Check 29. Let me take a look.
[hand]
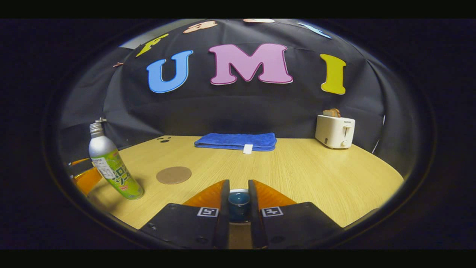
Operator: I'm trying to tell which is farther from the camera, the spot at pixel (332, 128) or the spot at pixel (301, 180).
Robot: The spot at pixel (332, 128).
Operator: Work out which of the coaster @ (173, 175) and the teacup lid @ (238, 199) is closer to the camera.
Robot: The teacup lid.
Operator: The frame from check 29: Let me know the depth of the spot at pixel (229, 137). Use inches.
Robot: Approximately 23.3 in.
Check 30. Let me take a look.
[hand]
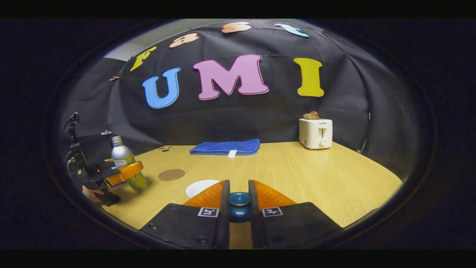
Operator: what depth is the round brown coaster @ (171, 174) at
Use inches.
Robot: Approximately 14.0 in.
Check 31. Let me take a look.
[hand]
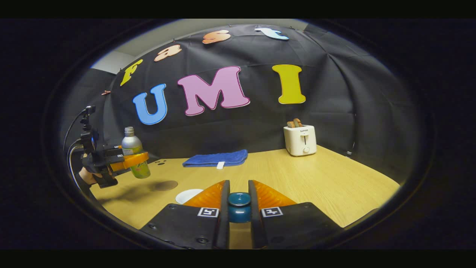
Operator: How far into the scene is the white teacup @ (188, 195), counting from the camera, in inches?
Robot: Approximately 9.5 in.
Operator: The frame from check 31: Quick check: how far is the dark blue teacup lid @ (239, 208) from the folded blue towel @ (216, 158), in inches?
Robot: Approximately 22.2 in.
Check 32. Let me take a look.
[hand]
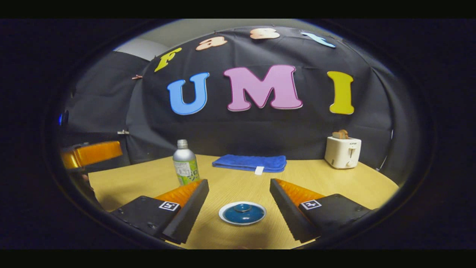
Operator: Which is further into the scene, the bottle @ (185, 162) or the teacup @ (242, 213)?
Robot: The bottle.
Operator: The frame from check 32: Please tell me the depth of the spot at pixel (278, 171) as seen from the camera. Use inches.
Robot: Approximately 18.3 in.
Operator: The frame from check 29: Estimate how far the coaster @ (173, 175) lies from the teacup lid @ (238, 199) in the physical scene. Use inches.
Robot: Approximately 9.5 in.
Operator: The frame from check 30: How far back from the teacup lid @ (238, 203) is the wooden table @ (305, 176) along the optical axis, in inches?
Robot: Approximately 7.4 in.
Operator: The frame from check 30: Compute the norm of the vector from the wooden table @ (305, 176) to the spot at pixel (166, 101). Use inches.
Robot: Approximately 31.8 in.
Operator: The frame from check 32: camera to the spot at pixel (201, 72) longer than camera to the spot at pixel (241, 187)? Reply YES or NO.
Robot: YES.
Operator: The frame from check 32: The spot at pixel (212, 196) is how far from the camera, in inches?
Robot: Approximately 11.6 in.
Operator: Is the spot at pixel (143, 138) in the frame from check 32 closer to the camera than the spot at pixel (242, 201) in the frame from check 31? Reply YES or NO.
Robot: NO.
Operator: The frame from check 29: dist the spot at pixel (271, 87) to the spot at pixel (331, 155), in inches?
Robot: Approximately 15.9 in.
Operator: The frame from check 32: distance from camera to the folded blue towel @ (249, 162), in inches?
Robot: Approximately 22.1 in.
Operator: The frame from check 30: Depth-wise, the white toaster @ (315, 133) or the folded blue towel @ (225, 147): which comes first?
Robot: The white toaster.
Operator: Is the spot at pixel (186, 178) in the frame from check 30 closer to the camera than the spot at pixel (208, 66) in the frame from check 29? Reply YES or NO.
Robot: YES.
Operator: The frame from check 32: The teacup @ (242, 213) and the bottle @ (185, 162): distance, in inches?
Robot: Approximately 7.3 in.
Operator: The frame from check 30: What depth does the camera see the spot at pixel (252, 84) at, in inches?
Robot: Approximately 21.0 in.
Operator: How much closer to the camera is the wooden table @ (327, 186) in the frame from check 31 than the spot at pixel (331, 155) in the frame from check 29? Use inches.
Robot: 4.9 in.
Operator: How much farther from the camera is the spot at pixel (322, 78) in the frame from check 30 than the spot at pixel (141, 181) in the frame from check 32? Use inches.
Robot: 4.8 in.
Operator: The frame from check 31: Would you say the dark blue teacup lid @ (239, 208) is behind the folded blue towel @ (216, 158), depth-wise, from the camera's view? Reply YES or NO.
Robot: NO.
